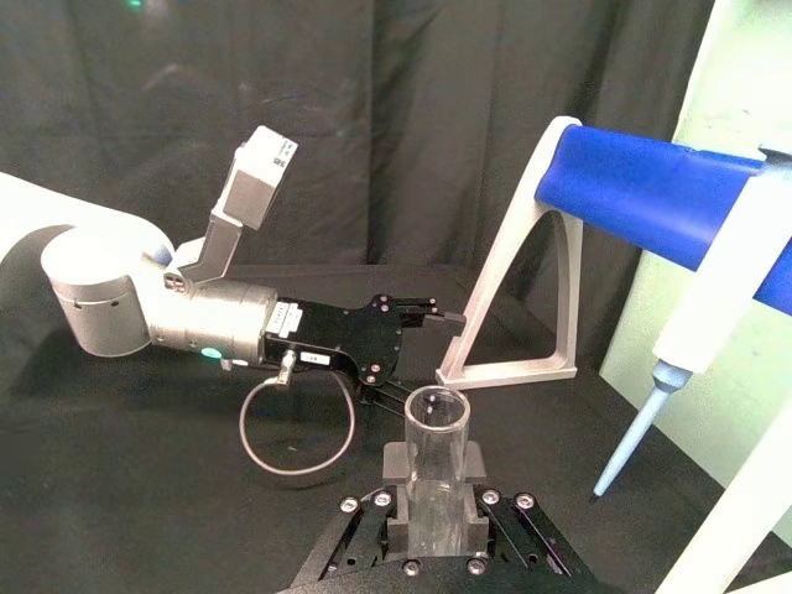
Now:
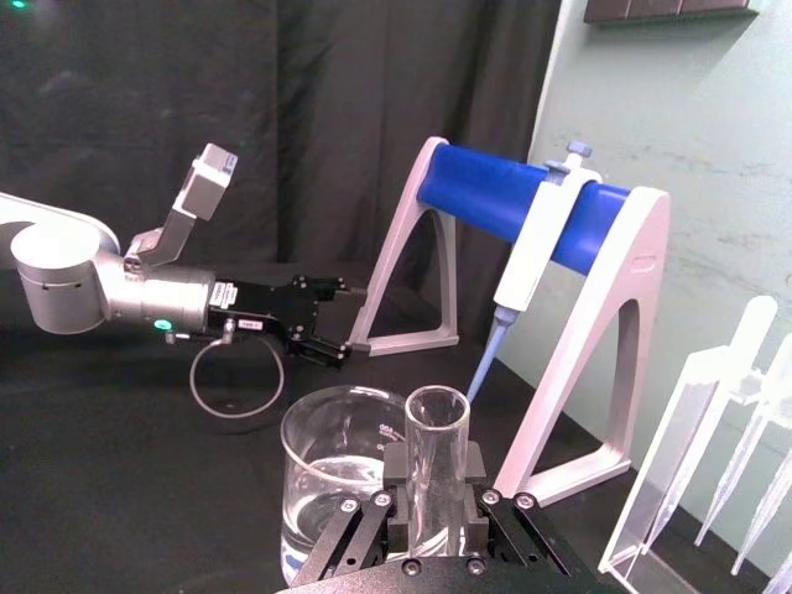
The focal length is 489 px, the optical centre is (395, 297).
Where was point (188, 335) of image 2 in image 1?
[246, 363]
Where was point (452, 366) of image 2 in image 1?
[569, 408]
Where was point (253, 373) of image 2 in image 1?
[324, 403]
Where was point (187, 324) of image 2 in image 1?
[239, 355]
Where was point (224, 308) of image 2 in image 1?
[283, 337]
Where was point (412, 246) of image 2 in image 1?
[520, 248]
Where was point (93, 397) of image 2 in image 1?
[144, 424]
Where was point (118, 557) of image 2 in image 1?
out of view
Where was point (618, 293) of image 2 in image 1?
out of view
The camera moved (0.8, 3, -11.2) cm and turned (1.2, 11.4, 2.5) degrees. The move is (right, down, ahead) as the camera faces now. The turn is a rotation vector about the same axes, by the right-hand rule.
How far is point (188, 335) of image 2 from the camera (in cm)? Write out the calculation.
Same point in image 1: (246, 363)
Lens distortion: small
Without the rotation = (246, 363) rotated by (-1.2, -11.4, -2.5) degrees = (134, 389)
Parallax in x = 134 − 188 = -54 px
Pixels from centre = 134 − 395 = -261 px
Depth = (focal length × move right − pixels from centre × move ahead) / parallax = (489 × 0.8 − (-261) × (-11.2)) / (-54) = (391.2 − 2923.2) / (-54) = -2532 / (-54) = 46.9 cm
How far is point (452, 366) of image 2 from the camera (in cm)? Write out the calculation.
Same point in image 1: (569, 408)
Lens distortion: small
Without the rotation = (569, 408) rotated by (-1.2, -11.4, -2.5) degrees = (471, 408)
Parallax in y = 408 − 366 = 42 px
Pixels from centre = 408 − 297 = 111 px
Depth = (focal length × move down − pixels from centre × move ahead) / parallax = (489 × 3 − 111 × (-11.2)) / 42 = (1467 − (-1243.2)) / 42 = 2710.2 / 42 = 64.5 cm
